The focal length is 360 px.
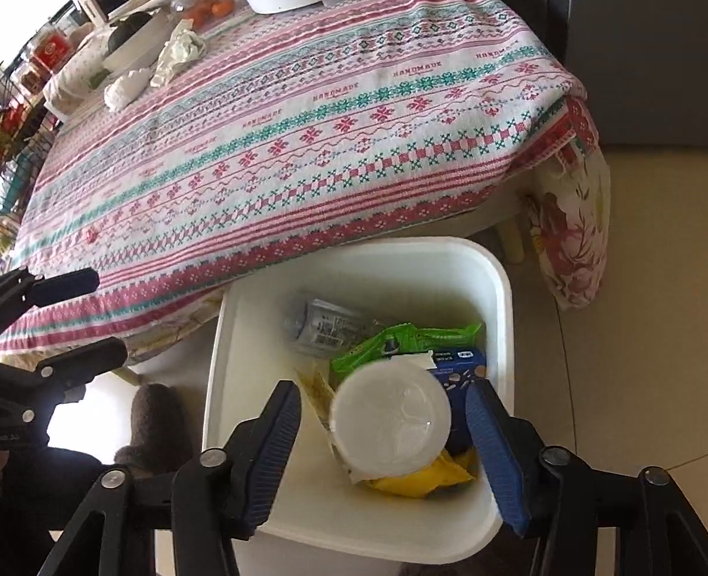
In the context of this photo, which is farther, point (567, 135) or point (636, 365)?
point (636, 365)

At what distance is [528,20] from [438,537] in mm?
645

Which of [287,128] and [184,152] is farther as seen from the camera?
[184,152]

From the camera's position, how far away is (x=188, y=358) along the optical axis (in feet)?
1.992

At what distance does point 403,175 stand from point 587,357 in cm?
38.1

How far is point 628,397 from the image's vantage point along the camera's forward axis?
1.216 ft

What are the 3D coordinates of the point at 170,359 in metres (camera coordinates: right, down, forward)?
(-0.353, 0.133, 0.619)

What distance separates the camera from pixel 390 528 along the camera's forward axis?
22.5cm

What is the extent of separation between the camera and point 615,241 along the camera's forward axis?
0.442m

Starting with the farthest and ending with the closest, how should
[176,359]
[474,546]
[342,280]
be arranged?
[176,359] > [342,280] > [474,546]

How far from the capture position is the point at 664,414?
1.124ft

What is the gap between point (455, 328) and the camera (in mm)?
340

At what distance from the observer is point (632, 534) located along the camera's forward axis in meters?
0.045

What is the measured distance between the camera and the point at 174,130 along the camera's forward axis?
0.346 meters

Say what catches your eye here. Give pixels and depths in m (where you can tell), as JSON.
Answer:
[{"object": "green wrapper", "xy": [383, 344], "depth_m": 0.319}, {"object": "clear bottle", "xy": [318, 326]}, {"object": "dark fridge", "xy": [676, 30]}, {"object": "white trash bin", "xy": [359, 522], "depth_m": 0.235}, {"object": "white plastic bottle", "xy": [392, 423]}]

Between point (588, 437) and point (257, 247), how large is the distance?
45.5 cm

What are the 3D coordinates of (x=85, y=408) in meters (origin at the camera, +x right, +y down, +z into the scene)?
(-0.643, 0.275, 0.645)

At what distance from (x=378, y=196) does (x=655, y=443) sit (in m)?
0.497
